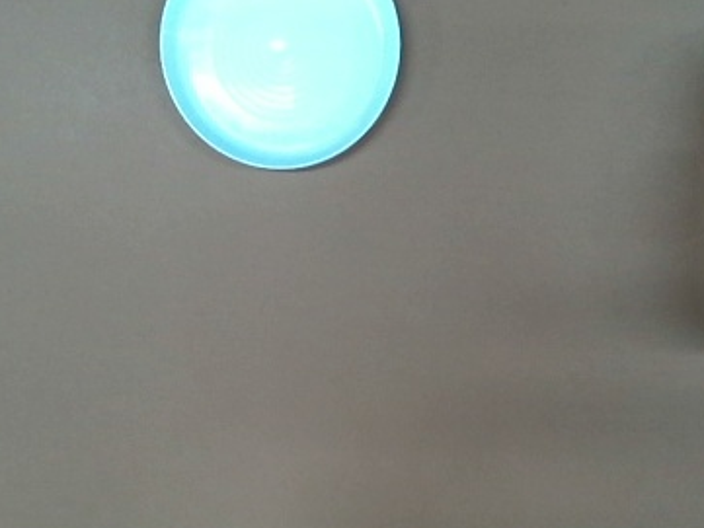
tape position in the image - not visible
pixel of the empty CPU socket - not in this picture
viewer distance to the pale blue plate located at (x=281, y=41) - 60.4 centimetres
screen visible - no
